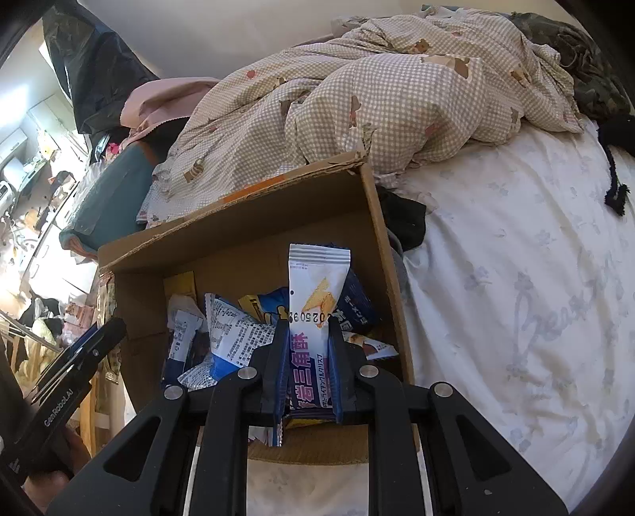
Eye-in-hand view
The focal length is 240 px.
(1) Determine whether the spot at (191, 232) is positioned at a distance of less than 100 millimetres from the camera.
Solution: No
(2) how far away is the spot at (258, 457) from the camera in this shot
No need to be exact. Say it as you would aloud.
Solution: One hundred forty-two millimetres
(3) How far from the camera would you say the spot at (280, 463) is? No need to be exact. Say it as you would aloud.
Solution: One hundred thirty-four millimetres
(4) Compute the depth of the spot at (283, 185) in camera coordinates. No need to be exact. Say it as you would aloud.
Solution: One hundred thirty-one millimetres
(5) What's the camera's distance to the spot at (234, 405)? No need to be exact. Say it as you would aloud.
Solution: Sixty millimetres
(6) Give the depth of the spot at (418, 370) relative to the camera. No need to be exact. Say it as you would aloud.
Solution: One hundred ninety-six millimetres
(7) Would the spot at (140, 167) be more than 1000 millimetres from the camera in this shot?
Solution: No
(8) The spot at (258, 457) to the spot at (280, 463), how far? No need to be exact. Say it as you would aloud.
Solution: Twenty millimetres
